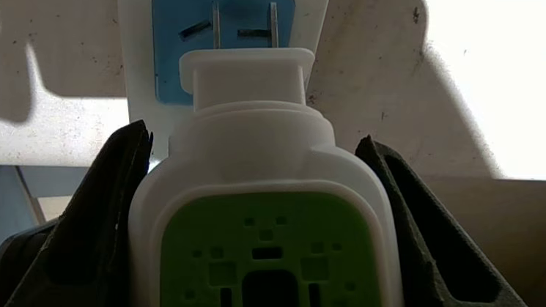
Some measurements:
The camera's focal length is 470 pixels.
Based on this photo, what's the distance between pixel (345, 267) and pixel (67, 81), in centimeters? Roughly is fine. The distance is about 11cm.
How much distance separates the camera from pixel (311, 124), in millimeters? Maybe 92mm.
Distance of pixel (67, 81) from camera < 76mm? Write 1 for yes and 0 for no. 0
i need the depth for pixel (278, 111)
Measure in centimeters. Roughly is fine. The camera is 9cm from pixel (278, 111).
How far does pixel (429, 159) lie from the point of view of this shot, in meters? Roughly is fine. 0.20m or so.
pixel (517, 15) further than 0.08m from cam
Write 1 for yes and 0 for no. 1
